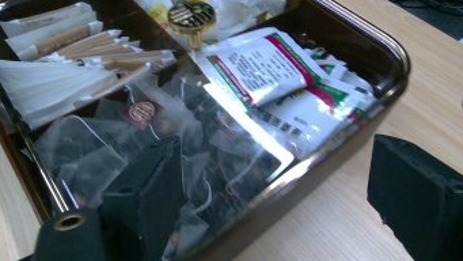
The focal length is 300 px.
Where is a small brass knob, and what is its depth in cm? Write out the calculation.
Pixel: (193, 15)
Edges: (171, 8), (205, 29)
Apparent size = sqrt((205 - 171)**2 + (29 - 8)**2) = 40 px
Actual size ~ 3.0 cm
Distance from the camera = focal length * actual size / apparent size = 300 * 3.0 / 40 = 22.5 cm
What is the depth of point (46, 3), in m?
0.241
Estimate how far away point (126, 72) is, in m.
0.209
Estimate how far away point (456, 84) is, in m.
0.308
